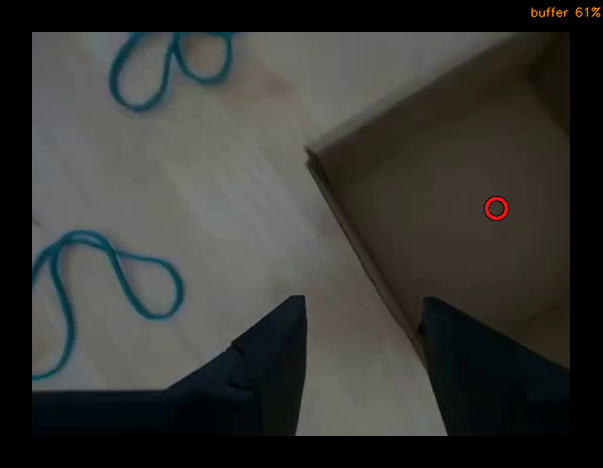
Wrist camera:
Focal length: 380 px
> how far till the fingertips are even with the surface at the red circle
Approx. 66 mm.
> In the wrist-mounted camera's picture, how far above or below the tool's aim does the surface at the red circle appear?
Up: 12 mm.
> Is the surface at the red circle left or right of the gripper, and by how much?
Right: 66 mm.
